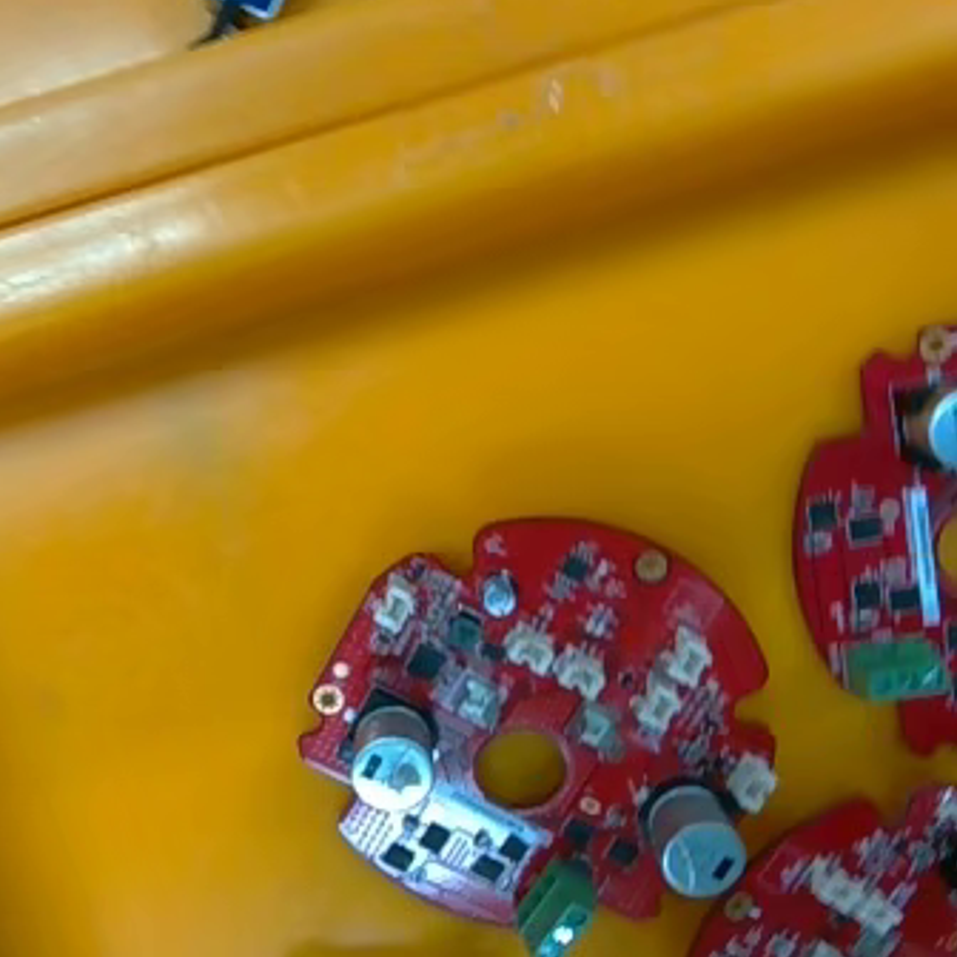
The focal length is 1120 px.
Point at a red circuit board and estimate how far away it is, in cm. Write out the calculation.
Pixel: (870, 531)
Edges: (918, 346), (918, 750)
Size in pixels = 750 - 346 = 404 px
Physical size: about 8.4 cm
Depth = focal length * physical size / size in pixels = 1120 * 8.4 / 404 = 23.3 cm
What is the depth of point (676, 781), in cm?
22.7
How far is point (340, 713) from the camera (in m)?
0.228
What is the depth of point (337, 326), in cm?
22.3
